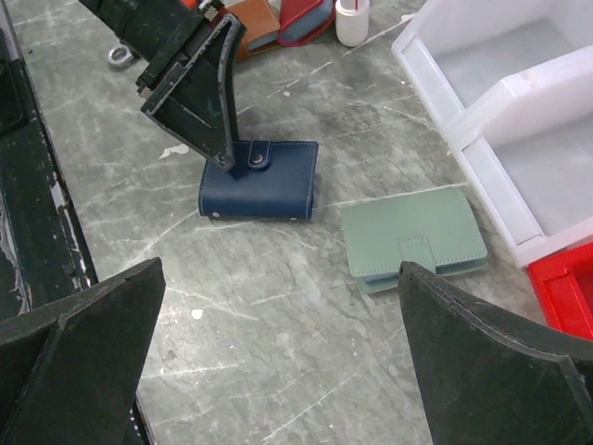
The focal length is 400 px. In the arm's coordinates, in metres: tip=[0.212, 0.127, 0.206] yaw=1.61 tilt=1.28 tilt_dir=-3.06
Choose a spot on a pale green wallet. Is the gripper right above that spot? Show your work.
Pale green wallet: at (415, 227)
Where the gripper would land: (325, 338)
Offset right in the picture ≈ 0.077 m
Offset up in the picture ≈ 0.081 m
Picture right, in the arm's axes = (cos(yaw), sin(yaw)) = (cos(1.61), sin(1.61)) = (-0.039, 0.999)
Picture up, in the arm's axes = (-sin(yaw), cos(yaw)) = (-0.999, -0.039)
Move = offset right * picture right + offset up * picture up = 0.077 * (-0.039, 0.999) + 0.081 * (-0.999, -0.039) = (-0.084, 0.074) m
New position = tip + move = (0.212, 0.127) + (-0.084, 0.074) = (0.128, 0.201) m
Length of the move = sqrt((-0.084)^2 + 0.074^2) = 0.112 m
Lined up (within 0.02 m)? 0.112 >= 0.02, so no
